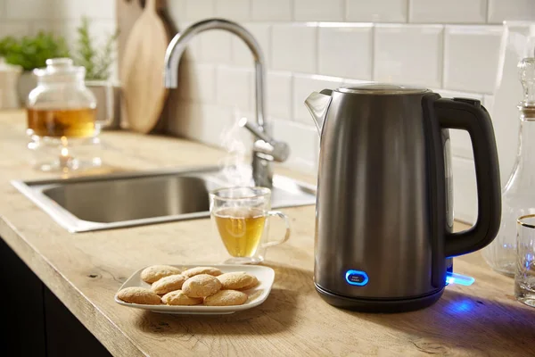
Prompt: Need to know if the glass cup of tea near <245, 222> is further from the camera than the kettle lid near <382, 89>. (Y/N)
Response: Y.

Prompt: Find the distance between the glass jar near <62, 118> and the camera. Use a full sentence.
Response: Seen from the camera, the glass jar near <62, 118> lies at a depth of 2.32 m.

Prompt: Which is closer to the camera if you compare the cookie near <138, 295> and the spot at pixel <54, 84>? Use a full sentence.
Response: Between the spot at pixel <54, 84> and the cookie near <138, 295>, the nearer to the camera turns out to be the cookie near <138, 295>.

Prompt: In this picture, how far from the camera is the electric kettle near <394, 195>? Use a full sentence.
Response: As far as I can tell, the electric kettle near <394, 195> is 1.27 m from the camera.

